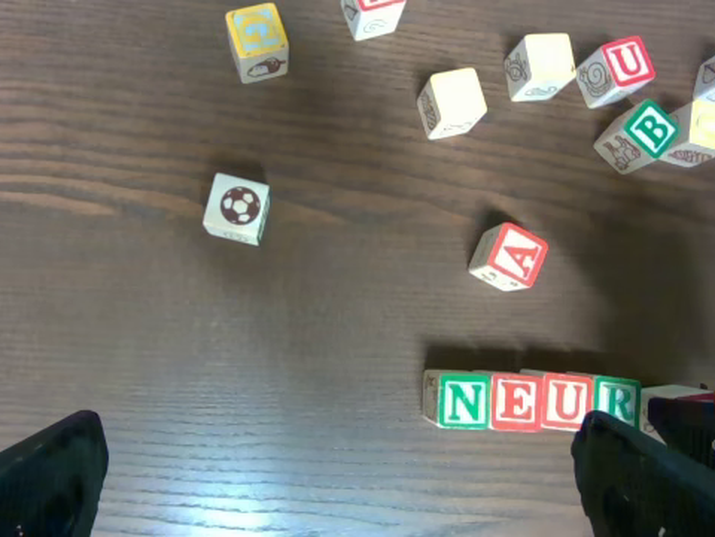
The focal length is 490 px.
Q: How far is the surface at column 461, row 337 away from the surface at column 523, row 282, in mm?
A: They're about 51 millimetres apart.
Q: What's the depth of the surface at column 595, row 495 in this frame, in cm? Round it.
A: Looks like 9 centimetres.
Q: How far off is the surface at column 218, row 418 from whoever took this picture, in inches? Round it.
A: Looks like 11 inches.
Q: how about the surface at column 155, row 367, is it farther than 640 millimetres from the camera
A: no
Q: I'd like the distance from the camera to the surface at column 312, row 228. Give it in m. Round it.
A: Roughly 0.30 metres from the viewpoint.
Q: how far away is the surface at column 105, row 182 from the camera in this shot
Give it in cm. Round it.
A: Maybe 28 centimetres.
